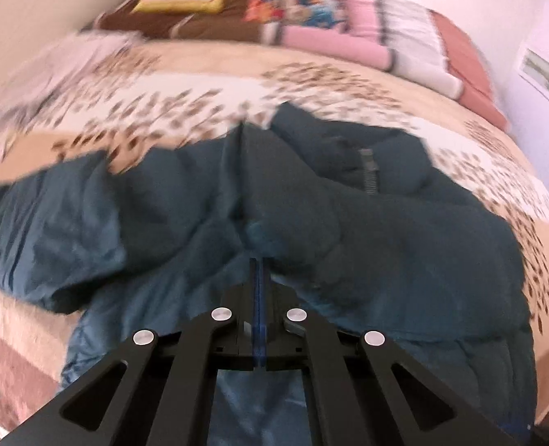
Distance of the spot at pixel x=248, y=17 from camera < 300 millimeters? Answer yes or no.
no
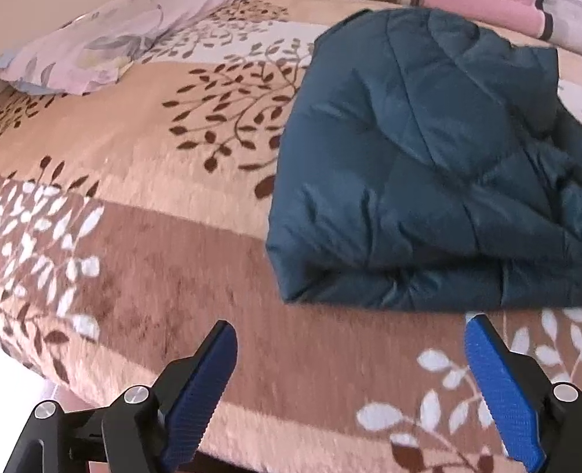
Distance of the spot at pixel x=405, y=77 from camera < 120 millimeters? Answer yes or no.
no
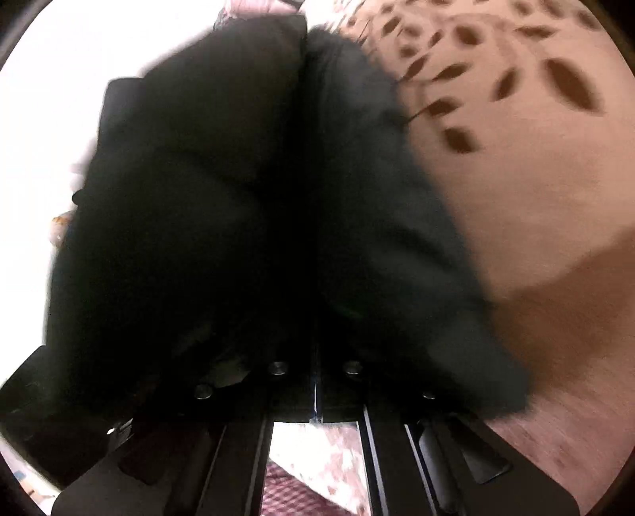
Distance of the spot at pixel x=293, y=411 from camera < 50 millimeters? Answer yes or no.
no
